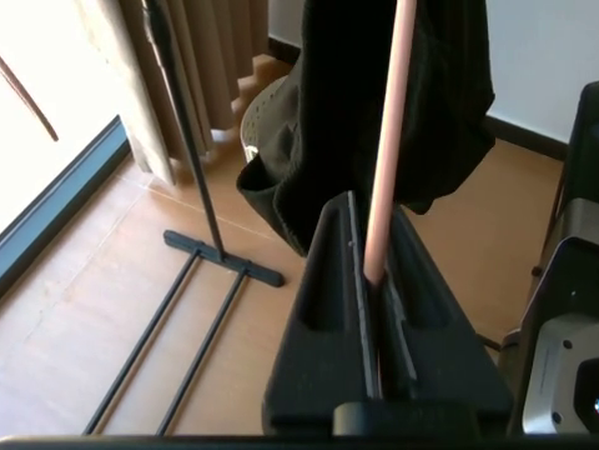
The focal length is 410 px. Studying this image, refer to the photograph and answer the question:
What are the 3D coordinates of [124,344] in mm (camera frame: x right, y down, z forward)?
(-477, 325, 1138)

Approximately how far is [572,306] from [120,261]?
1202mm

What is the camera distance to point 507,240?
1336mm

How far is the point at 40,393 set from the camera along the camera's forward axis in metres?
1.074

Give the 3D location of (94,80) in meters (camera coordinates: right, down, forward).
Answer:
(-0.663, -0.467, 1.356)

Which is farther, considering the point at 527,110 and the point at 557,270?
the point at 527,110

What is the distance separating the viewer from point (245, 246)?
130.3 centimetres

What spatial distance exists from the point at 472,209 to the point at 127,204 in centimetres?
117.1

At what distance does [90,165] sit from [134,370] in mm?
699

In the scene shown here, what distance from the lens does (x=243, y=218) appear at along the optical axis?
1.354 meters

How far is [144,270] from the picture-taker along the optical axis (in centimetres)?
125.0

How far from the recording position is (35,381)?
108.8 cm

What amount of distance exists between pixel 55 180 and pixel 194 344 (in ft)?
2.318

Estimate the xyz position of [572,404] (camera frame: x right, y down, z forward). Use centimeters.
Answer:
(21.6, 14.2, 30.2)

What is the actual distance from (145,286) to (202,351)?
0.269 m

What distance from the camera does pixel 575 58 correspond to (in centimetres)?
120.0

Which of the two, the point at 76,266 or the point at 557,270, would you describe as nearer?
the point at 557,270

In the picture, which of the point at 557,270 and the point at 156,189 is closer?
the point at 557,270

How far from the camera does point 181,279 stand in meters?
1.234

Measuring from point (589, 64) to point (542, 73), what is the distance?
13.6 centimetres

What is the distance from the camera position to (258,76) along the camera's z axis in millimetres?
1706
